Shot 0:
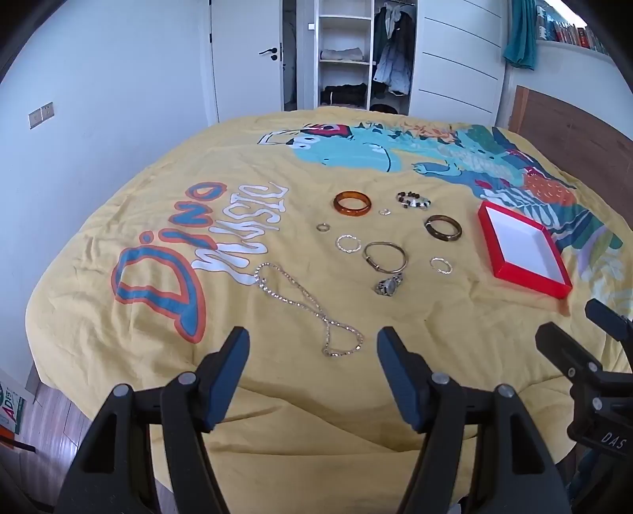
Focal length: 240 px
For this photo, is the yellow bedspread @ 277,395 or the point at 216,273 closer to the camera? The yellow bedspread @ 277,395.
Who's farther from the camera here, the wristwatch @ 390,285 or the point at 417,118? The point at 417,118.
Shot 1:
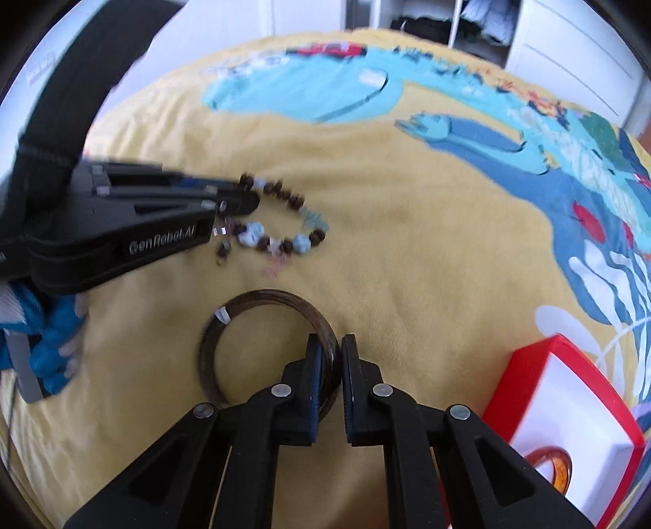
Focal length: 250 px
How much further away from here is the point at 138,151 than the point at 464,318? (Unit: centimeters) Roughly 9.0 centimetres.
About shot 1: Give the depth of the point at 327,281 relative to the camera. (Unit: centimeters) Roughly 14.0 centimetres.
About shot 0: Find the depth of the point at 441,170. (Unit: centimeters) Roughly 60.8 centimetres.
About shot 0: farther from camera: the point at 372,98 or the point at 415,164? The point at 372,98.
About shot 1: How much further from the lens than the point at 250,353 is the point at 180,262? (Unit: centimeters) Roughly 2.5 centimetres.
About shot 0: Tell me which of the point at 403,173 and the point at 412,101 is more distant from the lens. The point at 412,101.
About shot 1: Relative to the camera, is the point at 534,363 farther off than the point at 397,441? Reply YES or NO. YES.
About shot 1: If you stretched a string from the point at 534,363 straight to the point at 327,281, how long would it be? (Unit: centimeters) Roughly 11.9 centimetres.
